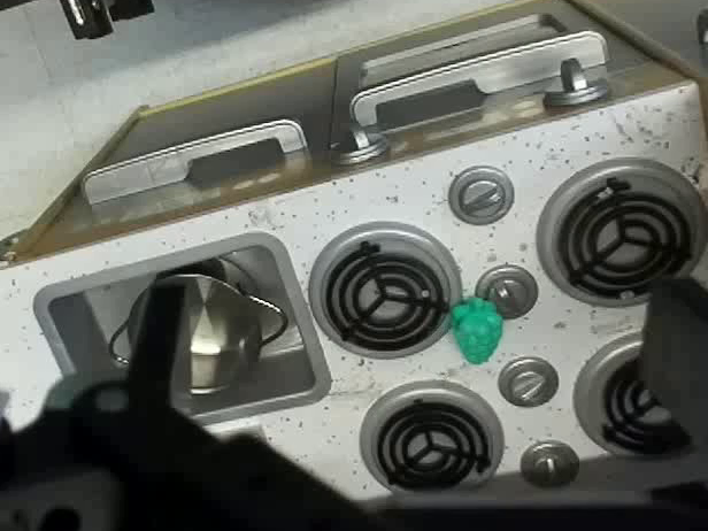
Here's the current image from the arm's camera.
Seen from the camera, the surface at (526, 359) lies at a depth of 79 cm.
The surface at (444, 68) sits 81 cm from the camera.
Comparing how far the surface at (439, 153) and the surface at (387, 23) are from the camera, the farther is the surface at (387, 23).
